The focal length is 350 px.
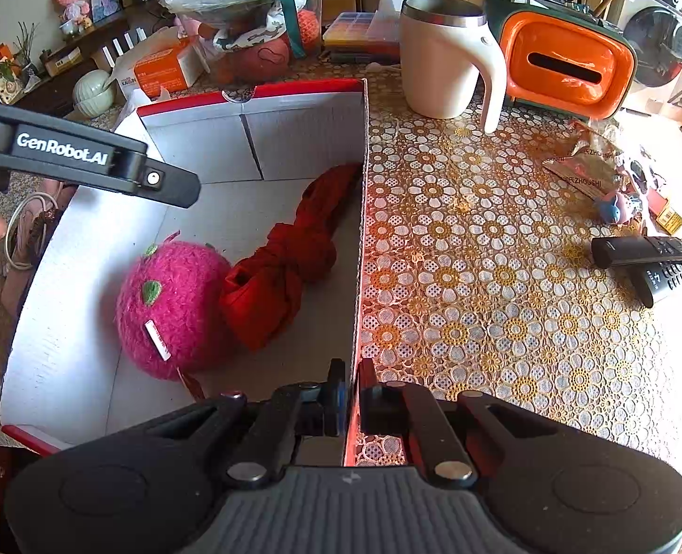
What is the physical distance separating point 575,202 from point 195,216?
1.168ft

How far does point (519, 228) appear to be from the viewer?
0.248 m

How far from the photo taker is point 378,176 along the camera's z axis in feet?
0.976

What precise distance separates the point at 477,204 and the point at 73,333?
0.329 meters

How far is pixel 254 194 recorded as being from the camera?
0.323 m

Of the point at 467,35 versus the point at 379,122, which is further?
the point at 379,122

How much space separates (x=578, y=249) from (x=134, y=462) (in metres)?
0.296

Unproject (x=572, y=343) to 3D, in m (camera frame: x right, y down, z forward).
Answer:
(0.157, 0.045, 0.197)

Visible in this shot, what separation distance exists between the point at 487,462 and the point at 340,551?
0.037 meters

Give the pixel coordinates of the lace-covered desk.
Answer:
[495, 276]

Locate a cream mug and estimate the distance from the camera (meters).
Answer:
(441, 59), 0.275 meters

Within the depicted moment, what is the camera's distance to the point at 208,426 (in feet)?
0.223

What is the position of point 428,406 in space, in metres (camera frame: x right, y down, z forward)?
(0.022, 0.032, 0.081)

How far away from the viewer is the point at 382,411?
9.3 cm

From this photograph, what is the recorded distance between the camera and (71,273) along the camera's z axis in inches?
7.78

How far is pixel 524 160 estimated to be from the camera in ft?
0.929

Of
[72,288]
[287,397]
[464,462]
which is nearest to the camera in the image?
[464,462]

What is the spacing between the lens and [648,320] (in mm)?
190

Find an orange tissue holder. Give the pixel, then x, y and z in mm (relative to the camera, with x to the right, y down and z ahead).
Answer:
[566,64], at (243, -241, 273)
